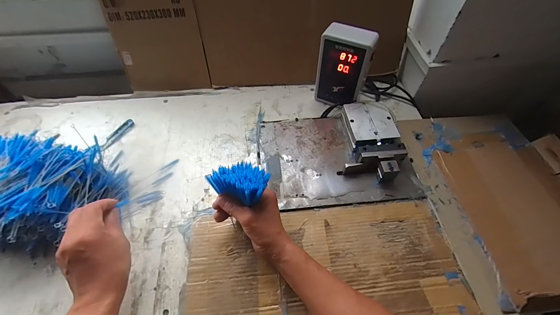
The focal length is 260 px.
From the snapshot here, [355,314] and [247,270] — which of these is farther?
[247,270]

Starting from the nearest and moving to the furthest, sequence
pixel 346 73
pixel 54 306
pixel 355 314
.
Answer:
pixel 355 314, pixel 54 306, pixel 346 73

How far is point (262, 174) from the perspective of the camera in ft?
1.219

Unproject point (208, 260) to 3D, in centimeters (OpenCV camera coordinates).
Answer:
(-12.2, 17.7, 43.9)

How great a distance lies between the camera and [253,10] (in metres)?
0.636

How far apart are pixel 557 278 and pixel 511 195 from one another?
14.6 cm

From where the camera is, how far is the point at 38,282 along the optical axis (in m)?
0.423

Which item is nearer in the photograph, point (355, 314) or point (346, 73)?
point (355, 314)

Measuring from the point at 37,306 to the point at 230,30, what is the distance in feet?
2.170

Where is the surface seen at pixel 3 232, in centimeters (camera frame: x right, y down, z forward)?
(-40.4, 11.0, 37.5)

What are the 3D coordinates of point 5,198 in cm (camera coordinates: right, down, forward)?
(-41.6, 6.3, 38.8)

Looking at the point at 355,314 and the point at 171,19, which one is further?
the point at 171,19

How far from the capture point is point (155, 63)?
2.244 ft

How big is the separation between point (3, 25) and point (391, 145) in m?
0.970

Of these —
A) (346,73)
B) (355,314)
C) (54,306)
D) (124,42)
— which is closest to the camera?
(355,314)

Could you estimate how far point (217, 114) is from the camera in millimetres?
658

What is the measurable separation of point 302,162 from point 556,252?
0.463 metres

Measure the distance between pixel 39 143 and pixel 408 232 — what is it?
670 mm

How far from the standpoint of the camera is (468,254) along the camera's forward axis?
1.455 feet

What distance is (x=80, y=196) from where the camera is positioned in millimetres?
444

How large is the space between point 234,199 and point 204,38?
1.513 ft

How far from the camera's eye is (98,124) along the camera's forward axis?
2.091ft

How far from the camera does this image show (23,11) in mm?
623
